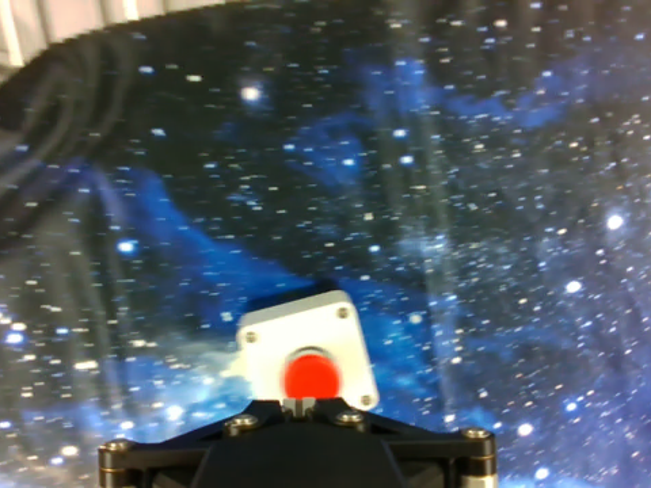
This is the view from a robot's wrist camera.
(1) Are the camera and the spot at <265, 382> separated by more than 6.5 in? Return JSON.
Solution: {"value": true}
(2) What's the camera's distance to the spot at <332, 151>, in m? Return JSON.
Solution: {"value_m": 0.42}
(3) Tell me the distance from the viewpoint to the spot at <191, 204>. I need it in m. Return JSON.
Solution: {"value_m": 0.42}
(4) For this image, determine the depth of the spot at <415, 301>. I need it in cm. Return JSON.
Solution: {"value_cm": 44}
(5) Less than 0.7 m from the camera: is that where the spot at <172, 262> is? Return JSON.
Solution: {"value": true}
